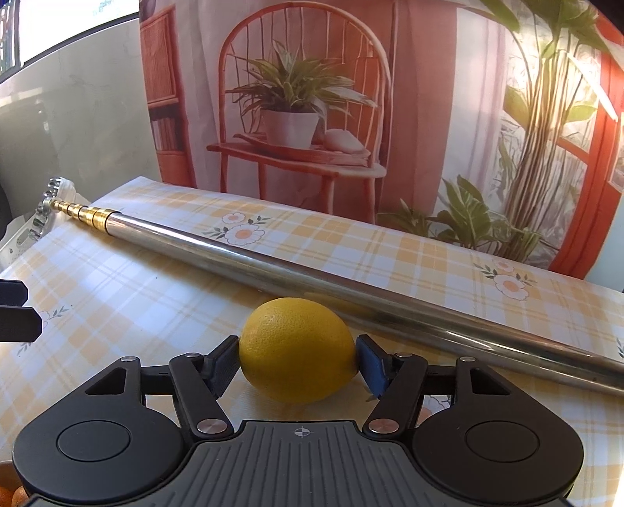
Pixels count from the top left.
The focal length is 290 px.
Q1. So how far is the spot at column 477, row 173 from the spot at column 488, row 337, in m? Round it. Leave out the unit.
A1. 0.43

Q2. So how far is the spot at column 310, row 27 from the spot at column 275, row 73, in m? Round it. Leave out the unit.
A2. 0.13

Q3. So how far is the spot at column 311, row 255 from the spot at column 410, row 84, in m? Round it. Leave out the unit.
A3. 0.40

